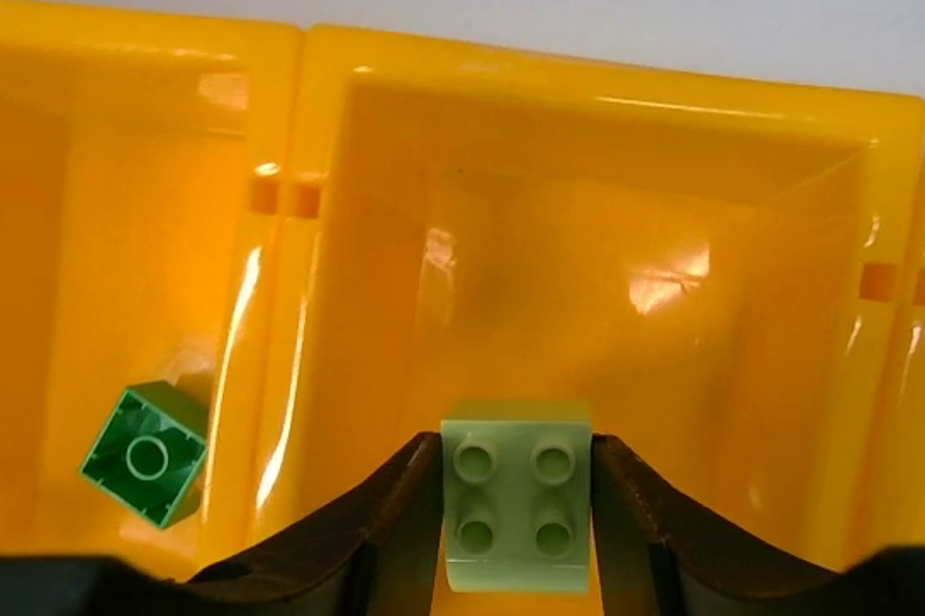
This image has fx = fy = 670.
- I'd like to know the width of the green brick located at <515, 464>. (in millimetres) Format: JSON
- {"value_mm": 30}
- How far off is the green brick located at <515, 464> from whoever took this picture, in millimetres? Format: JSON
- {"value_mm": 139}
